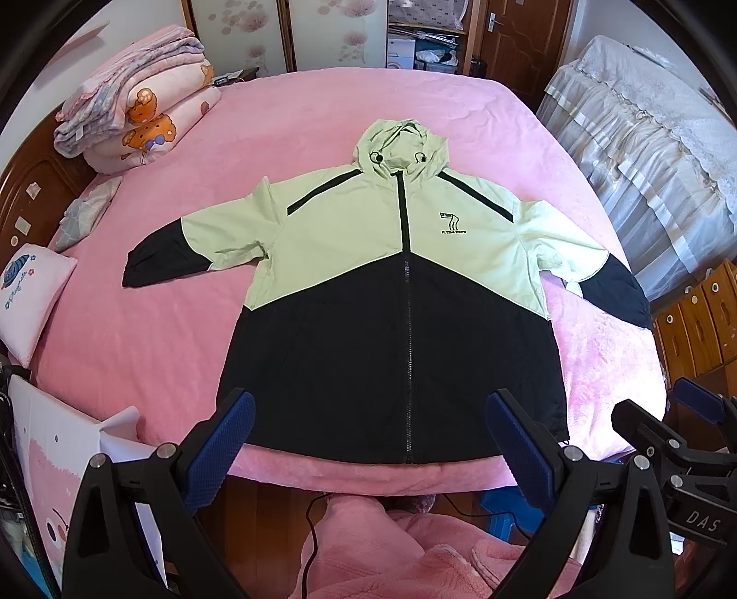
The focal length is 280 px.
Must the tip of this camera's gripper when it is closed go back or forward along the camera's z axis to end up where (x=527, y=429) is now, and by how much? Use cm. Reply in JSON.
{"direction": "back", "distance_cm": 4.9}

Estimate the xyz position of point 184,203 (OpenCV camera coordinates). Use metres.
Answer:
(-0.508, -0.302, 0.628)

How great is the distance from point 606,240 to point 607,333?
305 mm

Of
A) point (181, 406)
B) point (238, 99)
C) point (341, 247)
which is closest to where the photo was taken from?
point (181, 406)

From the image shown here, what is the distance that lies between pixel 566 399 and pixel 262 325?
1.772 feet

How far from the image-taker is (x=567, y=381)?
415 millimetres

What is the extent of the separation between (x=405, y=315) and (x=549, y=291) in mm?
310

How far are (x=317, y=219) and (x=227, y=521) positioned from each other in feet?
3.560

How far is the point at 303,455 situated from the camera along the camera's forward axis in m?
0.380

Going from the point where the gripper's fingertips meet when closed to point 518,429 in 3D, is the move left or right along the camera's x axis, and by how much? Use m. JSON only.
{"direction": "right", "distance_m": 0.053}

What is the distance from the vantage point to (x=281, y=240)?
52.7cm

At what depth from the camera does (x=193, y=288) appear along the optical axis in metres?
0.501

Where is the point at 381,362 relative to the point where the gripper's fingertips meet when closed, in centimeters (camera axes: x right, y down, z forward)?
(2.0, 4.1, 29.6)

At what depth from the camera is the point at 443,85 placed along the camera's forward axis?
1013 millimetres

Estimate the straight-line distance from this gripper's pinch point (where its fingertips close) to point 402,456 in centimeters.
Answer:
29.8

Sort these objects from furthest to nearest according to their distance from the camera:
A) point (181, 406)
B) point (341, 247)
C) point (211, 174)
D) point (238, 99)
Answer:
point (238, 99), point (211, 174), point (341, 247), point (181, 406)

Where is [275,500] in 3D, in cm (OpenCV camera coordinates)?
(-33.0, 66.8, 81.4)

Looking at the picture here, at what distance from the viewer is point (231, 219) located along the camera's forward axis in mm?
571

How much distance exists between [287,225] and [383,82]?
1.046 metres

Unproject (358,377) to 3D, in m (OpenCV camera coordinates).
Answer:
(-0.015, 0.096, 0.416)

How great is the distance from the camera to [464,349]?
1.426ft

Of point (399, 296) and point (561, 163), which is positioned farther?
point (561, 163)

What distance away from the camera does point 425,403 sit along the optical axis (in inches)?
15.72

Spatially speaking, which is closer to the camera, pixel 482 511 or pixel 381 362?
pixel 381 362

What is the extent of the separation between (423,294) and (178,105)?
4.239ft

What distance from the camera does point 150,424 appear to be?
37.8 cm

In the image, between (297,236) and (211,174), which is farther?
(211,174)
